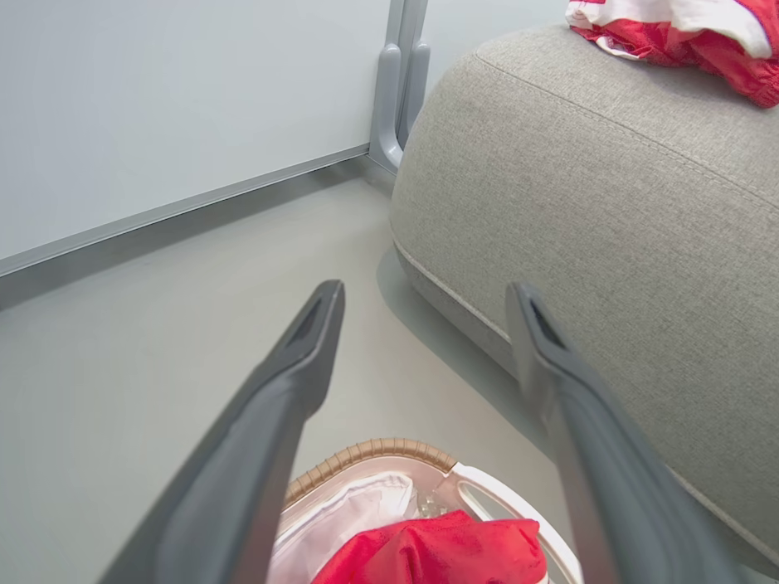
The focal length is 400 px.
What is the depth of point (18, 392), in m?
0.37
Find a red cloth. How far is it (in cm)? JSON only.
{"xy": [450, 549], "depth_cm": 20.4}
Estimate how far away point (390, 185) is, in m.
0.76
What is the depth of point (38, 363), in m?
0.40
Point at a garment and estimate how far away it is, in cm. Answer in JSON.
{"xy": [720, 29], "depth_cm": 25.8}
